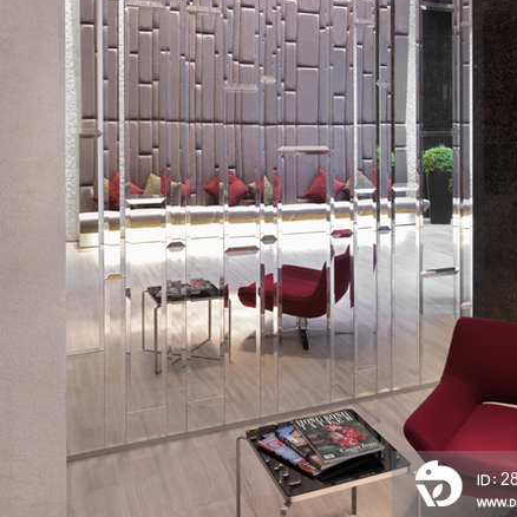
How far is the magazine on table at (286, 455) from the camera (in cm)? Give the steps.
Opposite edges: (262, 438), (319, 473)
Real span ≈ 22.2 cm
Span in the image = √((319 - 262)² + (473 - 438)²) = 67 px
Focal length ≈ 590 px
Depth = focal length · real span / span in the image = 590 · 22.2 / 67 = 195.5 cm
